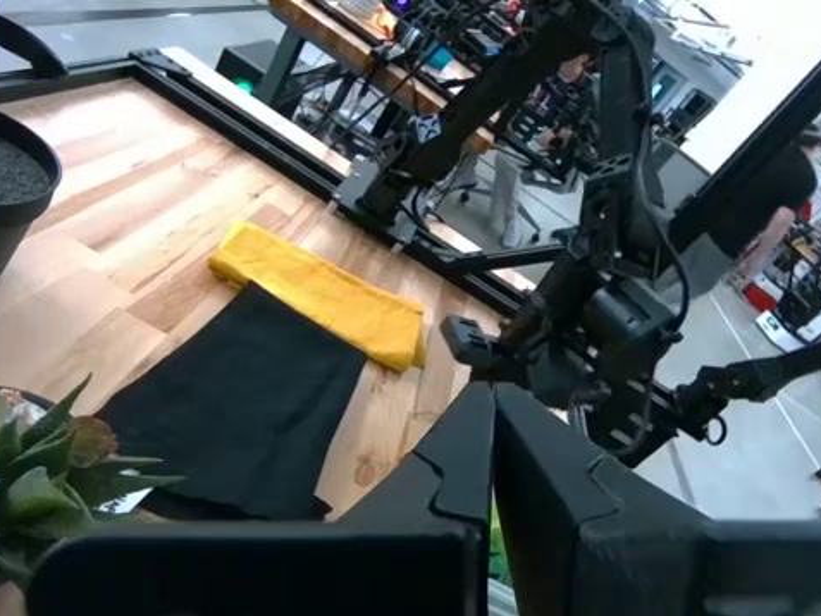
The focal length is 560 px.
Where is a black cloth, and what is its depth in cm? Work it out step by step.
Location: (233, 410)
Endpoints: (135, 381), (332, 432)
Size in pixels = √((332 - 135)² + (432 - 381)²) = 203 px
Physical size ≈ 15.2 cm
Depth = focal length · physical size / size in pixels = 560 · 15.2 / 203 = 41.9 cm
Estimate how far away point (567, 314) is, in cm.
52.1
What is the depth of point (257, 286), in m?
0.545
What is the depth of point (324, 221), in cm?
74.8
